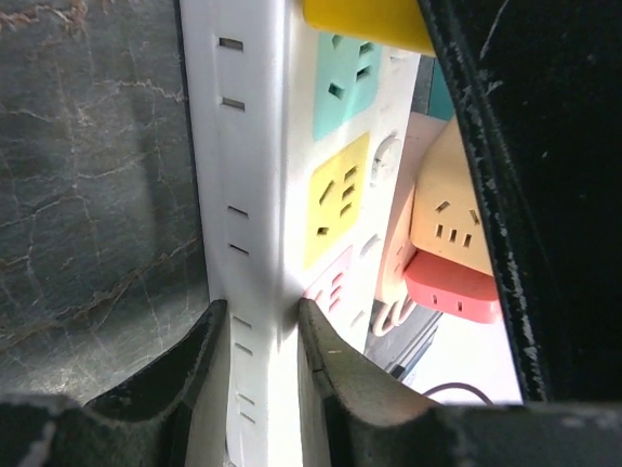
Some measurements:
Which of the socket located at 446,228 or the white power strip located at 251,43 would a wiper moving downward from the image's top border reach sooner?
the white power strip
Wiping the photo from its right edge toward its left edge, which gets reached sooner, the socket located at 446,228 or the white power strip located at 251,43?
the socket
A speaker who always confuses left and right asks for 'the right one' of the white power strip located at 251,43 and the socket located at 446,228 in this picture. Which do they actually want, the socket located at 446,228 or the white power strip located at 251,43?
the white power strip
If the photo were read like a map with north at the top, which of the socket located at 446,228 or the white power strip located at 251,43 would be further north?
the white power strip
